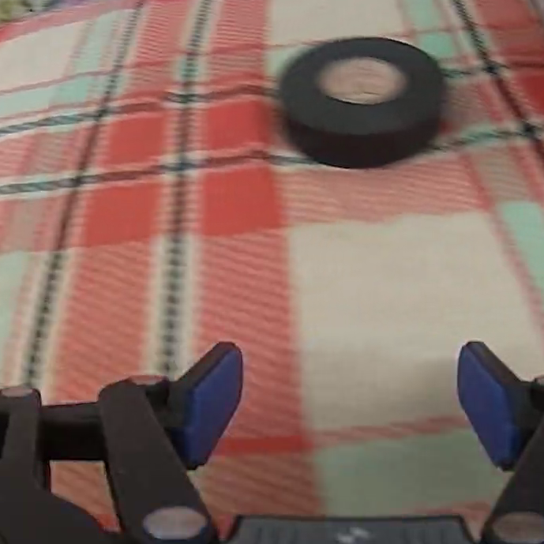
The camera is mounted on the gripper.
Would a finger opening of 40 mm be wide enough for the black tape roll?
No
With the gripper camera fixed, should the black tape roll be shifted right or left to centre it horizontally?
Left
